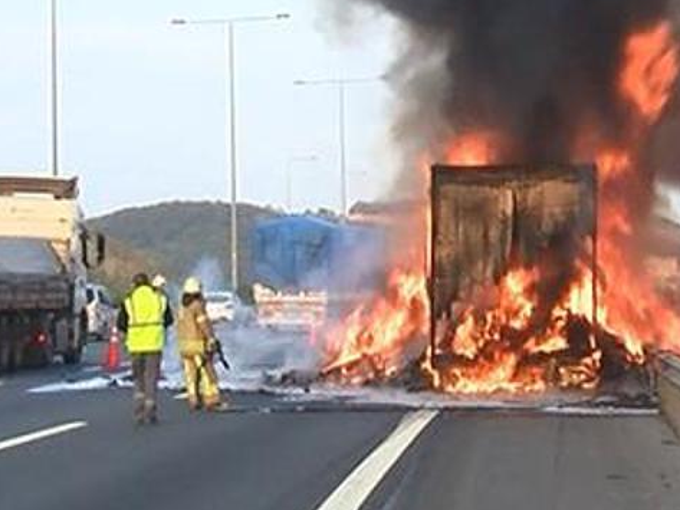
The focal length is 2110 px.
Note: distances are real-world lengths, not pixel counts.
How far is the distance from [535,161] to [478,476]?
13.2m

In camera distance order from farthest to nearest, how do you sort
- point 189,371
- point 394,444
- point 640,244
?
point 640,244, point 189,371, point 394,444

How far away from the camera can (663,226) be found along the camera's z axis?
101ft

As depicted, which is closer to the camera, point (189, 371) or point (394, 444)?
point (394, 444)

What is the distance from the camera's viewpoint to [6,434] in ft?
68.8

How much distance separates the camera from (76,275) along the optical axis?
40.4 m

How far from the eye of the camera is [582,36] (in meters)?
29.6

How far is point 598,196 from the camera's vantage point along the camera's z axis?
29.2m

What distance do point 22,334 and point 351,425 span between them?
1520 cm

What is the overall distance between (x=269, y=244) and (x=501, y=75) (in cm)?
3096

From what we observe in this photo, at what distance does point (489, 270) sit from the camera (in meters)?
28.0

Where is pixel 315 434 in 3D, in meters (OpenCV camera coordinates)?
(-0.24, 1.80, 21.21)

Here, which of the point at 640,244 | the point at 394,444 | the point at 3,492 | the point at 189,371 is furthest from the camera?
the point at 640,244

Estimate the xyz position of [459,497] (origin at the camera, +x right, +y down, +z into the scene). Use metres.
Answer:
(0.83, 1.70, 14.76)

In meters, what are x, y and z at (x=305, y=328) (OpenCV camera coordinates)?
(-0.71, 1.52, 43.88)

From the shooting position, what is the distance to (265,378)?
31.2 metres

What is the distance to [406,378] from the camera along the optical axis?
28.7 meters

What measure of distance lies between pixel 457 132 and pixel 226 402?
6453 mm

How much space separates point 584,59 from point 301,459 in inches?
513

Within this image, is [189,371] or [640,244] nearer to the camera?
[189,371]

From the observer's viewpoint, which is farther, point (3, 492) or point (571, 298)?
point (571, 298)

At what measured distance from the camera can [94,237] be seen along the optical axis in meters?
42.0

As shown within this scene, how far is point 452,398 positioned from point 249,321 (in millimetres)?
29008
